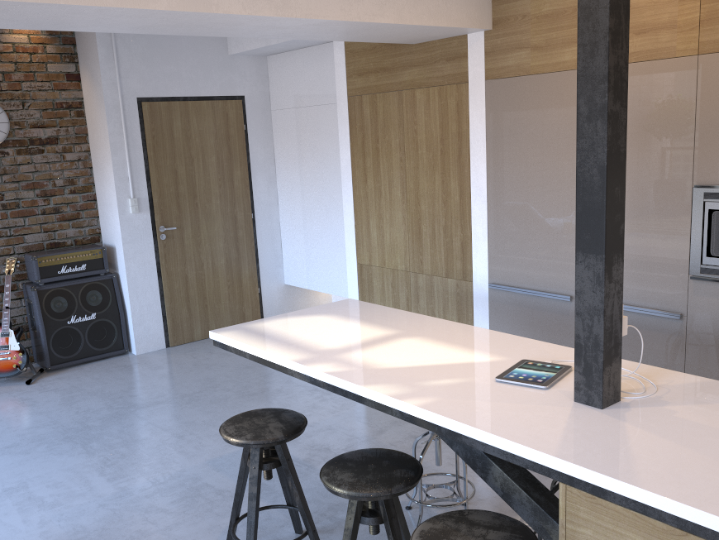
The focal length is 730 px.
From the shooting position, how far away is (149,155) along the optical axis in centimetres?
611

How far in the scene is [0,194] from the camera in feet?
19.2

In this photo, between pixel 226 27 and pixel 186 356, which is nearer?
pixel 226 27

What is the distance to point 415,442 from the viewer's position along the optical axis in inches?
131

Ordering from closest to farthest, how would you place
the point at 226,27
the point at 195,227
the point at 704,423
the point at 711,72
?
1. the point at 704,423
2. the point at 711,72
3. the point at 226,27
4. the point at 195,227

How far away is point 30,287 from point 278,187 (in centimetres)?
235

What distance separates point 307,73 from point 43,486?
3.93 metres

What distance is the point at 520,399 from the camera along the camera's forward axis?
7.48 ft

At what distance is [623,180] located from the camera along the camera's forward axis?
2.10 meters

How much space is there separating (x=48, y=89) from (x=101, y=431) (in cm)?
300

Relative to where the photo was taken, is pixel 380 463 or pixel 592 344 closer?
pixel 592 344

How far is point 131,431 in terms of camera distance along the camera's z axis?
4.56 meters

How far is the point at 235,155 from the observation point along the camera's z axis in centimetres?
662

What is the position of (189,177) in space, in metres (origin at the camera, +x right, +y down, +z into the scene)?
(-1.47, -0.80, 6.36)

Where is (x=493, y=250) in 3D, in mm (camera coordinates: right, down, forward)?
(778, -114, 4256)

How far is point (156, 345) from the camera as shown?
20.8ft

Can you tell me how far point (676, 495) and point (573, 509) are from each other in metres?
0.29

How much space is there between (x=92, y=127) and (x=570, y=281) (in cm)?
423

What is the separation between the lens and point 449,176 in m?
4.44

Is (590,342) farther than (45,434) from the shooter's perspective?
No

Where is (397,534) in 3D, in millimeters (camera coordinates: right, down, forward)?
(130, 891, 2439)

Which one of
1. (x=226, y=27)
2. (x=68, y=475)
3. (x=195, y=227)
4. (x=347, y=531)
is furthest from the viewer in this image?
(x=195, y=227)

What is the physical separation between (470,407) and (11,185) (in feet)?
16.2
